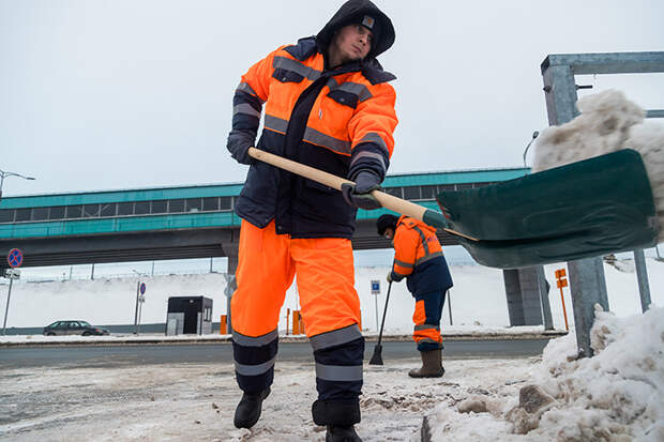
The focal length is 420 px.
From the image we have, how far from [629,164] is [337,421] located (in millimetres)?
1344

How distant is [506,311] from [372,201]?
51.0 meters

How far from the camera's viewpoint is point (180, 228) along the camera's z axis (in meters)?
23.8

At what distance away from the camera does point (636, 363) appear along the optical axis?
1361 mm

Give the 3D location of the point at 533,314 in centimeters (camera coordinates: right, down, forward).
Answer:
(1124, 519, 2319)

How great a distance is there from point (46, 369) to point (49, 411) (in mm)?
3125

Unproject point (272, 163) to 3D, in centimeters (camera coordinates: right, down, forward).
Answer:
(-31, -30, 219)

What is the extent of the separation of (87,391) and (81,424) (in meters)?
1.29

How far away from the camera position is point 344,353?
5.82ft

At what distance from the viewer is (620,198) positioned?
122 cm

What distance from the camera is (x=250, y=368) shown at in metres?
2.09

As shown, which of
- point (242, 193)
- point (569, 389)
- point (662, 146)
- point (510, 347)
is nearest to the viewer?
point (662, 146)

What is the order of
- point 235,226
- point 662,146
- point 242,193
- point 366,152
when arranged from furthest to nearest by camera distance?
point 235,226 > point 242,193 > point 366,152 > point 662,146

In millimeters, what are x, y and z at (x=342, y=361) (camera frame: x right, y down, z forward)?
(43, 593, 1762)

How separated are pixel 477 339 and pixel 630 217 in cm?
1143

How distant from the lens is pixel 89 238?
24547 mm

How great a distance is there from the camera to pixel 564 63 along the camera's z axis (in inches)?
107

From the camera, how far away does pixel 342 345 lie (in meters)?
1.78

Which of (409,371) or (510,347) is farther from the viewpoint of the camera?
(510,347)

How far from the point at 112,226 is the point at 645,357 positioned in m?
26.5

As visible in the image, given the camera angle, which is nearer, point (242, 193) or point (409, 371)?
point (242, 193)

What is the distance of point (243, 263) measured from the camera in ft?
6.95
